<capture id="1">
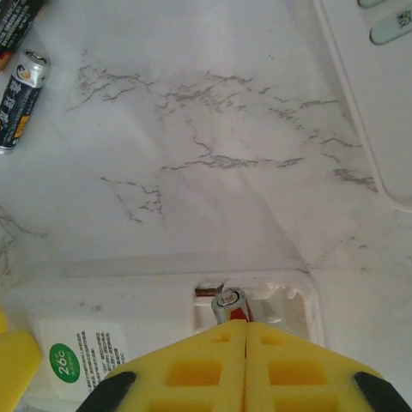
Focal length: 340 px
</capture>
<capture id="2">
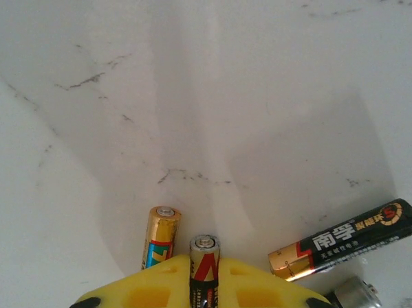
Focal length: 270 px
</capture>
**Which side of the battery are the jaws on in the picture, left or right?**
Left.

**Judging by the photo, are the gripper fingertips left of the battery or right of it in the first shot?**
Right.

